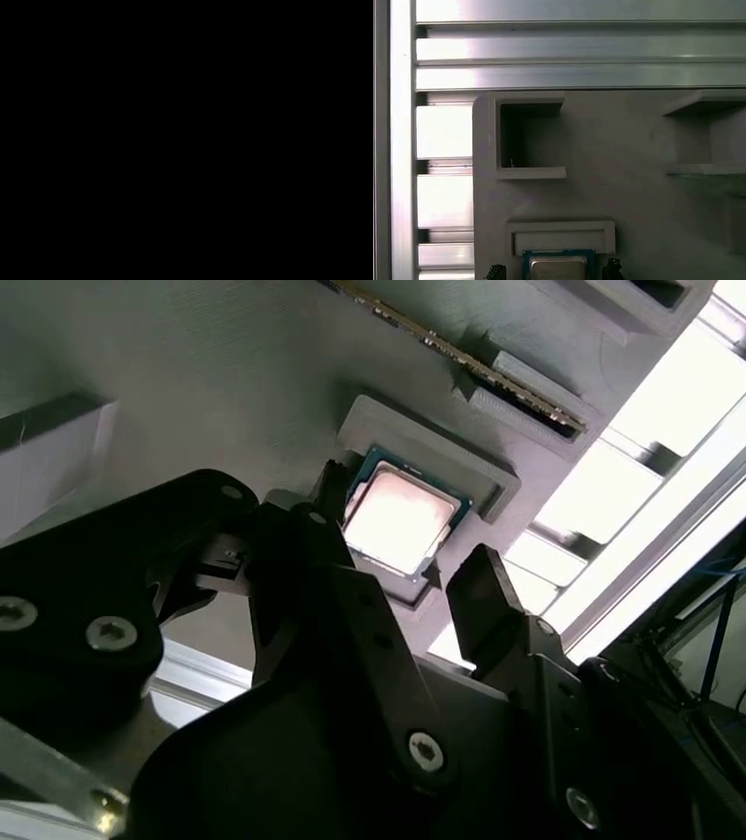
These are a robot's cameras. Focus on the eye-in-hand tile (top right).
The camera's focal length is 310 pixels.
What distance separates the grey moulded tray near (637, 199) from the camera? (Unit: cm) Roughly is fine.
17 cm
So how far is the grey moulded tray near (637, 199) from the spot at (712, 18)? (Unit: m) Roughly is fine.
0.12 m
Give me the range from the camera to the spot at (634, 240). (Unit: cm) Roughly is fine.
17 cm
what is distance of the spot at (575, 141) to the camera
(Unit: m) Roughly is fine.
0.18 m
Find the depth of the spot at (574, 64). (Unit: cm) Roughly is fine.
19 cm
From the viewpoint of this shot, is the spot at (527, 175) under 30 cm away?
Yep
